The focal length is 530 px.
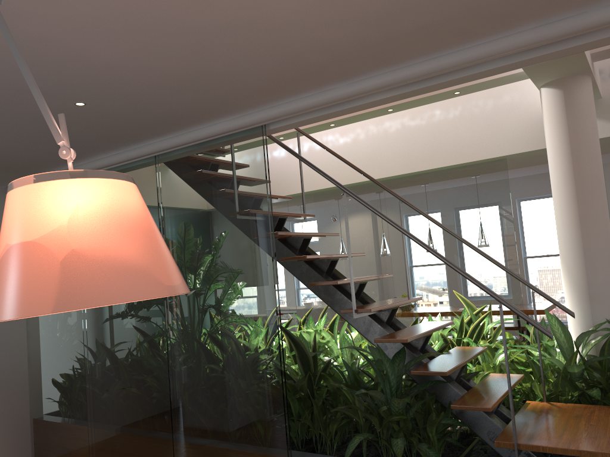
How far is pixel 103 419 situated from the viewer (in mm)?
3822

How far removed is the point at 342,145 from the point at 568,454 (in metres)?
3.68

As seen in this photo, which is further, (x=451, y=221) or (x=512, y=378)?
(x=451, y=221)

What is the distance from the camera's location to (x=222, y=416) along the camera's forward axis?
10.5 feet

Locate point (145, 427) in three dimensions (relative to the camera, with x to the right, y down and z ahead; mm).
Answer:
(-1082, 1348, 3575)

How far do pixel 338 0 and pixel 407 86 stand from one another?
903 mm

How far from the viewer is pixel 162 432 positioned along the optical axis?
3480 mm

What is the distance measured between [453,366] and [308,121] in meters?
1.56

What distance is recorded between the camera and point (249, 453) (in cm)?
307

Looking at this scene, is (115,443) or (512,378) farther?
(115,443)

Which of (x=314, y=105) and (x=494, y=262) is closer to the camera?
(x=314, y=105)

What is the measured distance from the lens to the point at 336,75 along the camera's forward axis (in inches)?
99.9

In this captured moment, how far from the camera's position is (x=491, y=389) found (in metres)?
2.91

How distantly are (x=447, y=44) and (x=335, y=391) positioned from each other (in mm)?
2058

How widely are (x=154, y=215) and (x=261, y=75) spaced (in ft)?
4.95

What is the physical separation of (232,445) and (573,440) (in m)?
1.84

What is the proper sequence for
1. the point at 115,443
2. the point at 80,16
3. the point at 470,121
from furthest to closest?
the point at 470,121, the point at 115,443, the point at 80,16

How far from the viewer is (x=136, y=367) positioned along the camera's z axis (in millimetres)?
3638

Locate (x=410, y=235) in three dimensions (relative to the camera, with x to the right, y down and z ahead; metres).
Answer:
(0.55, 0.04, 2.79)

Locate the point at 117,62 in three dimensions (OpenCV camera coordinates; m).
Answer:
(-0.78, -0.69, 2.19)

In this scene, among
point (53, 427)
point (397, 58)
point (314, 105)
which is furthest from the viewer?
point (53, 427)

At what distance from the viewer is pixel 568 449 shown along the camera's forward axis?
2.37m

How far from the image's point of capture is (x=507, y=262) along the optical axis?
15.3ft
